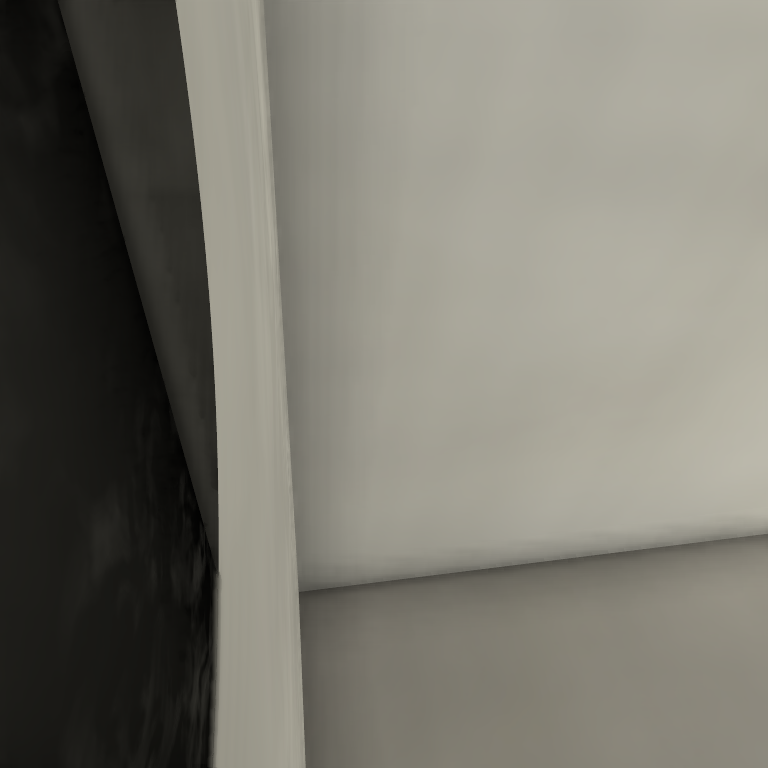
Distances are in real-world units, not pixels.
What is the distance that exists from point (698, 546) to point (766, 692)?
0.11 metres

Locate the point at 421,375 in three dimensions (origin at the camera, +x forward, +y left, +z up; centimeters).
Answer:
(22.3, -1.7, 0.4)

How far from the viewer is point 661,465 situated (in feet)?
1.02

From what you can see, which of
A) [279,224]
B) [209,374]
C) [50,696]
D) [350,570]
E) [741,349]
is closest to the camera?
[50,696]

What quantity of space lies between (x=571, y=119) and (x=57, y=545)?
0.19 metres

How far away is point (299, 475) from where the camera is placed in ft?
0.84

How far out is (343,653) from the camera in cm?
31.3

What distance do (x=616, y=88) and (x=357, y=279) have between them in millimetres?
106

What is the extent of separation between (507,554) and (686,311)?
0.701ft

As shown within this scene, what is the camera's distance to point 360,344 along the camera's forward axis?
8.09 inches

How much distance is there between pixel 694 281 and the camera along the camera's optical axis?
0.21 m

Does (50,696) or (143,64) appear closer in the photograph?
(50,696)

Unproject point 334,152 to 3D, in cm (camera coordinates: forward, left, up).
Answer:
(15.3, 1.6, 7.4)

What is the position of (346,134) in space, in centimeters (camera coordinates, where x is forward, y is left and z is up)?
(15.1, 1.2, 7.8)

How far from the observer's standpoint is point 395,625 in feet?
1.08

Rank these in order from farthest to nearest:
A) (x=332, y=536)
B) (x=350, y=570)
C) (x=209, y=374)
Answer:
(x=350, y=570)
(x=332, y=536)
(x=209, y=374)

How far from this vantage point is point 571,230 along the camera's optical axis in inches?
7.34

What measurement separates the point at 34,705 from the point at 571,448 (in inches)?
10.24

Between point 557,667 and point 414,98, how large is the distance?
1.115 ft

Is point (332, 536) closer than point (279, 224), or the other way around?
point (279, 224)

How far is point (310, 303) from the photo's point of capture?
188 mm

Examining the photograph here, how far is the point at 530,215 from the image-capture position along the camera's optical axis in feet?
0.59
